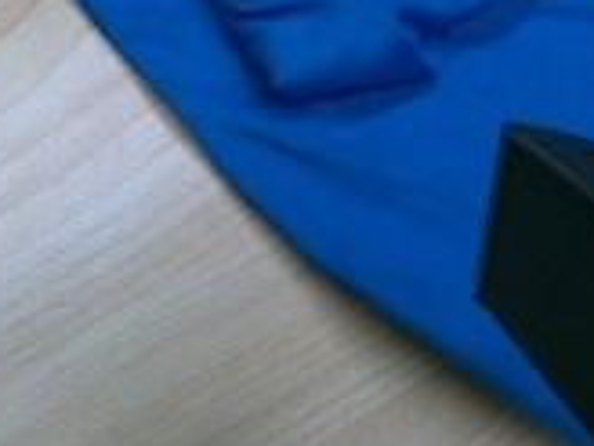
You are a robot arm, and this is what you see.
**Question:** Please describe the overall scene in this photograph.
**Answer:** A piece of blue fabric with some folds lies on a pale surface with a wood-grain pattern. A dark, angular object, probably part of the gripper, extends into view from the right side.

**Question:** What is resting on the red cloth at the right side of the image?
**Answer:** The cloth is blue rather than red, and a dark, angular object appears in front of it at the right.

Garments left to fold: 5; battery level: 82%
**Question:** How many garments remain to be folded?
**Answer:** There are 5 garments left to fold.

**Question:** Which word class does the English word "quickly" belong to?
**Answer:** Adverb

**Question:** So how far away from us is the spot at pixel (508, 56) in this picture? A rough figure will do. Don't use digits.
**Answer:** Twenty-two centimetres

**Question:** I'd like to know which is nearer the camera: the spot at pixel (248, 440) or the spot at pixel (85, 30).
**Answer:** The spot at pixel (248, 440)

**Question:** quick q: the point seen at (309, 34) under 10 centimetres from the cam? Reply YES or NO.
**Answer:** NO

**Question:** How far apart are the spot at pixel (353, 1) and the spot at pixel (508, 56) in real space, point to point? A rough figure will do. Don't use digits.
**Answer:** Five centimetres

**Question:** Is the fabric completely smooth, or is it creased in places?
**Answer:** Creased in places

